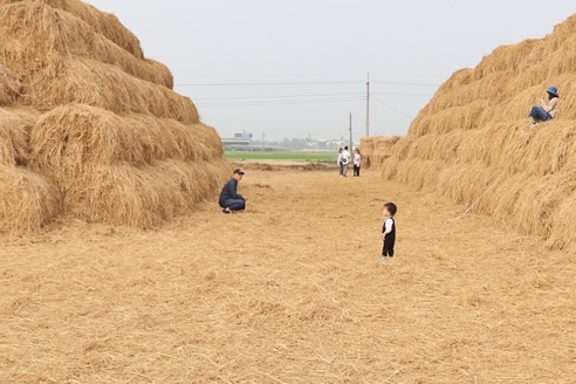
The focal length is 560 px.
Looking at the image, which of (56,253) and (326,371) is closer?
(326,371)

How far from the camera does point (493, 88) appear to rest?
18.7 meters

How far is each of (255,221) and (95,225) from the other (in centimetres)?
331

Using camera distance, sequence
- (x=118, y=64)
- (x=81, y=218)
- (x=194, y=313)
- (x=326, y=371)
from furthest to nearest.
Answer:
1. (x=118, y=64)
2. (x=81, y=218)
3. (x=194, y=313)
4. (x=326, y=371)

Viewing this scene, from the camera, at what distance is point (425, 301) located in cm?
613

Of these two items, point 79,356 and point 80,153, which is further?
point 80,153

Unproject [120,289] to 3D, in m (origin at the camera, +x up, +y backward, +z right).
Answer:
(-1.11, -6.76, -1.90)

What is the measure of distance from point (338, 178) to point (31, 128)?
21306mm

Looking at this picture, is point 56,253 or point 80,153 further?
point 80,153

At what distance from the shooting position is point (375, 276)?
727 cm

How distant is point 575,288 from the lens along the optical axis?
246 inches

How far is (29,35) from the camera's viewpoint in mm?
12992

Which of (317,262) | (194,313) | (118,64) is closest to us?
(194,313)

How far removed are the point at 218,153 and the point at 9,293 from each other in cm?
1442

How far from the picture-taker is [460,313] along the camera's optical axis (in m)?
5.66

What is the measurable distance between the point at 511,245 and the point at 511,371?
510 cm

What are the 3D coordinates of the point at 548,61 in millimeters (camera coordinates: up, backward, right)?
(3399, -13667, 6801)

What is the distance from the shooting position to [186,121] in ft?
62.6

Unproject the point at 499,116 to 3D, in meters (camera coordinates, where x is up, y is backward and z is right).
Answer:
(2.28, -16.06, 6.39)

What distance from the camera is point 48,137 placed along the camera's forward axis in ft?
36.7

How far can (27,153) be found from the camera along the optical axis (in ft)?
36.5

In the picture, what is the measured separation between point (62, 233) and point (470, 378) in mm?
8174

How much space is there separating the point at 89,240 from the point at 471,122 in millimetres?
14061
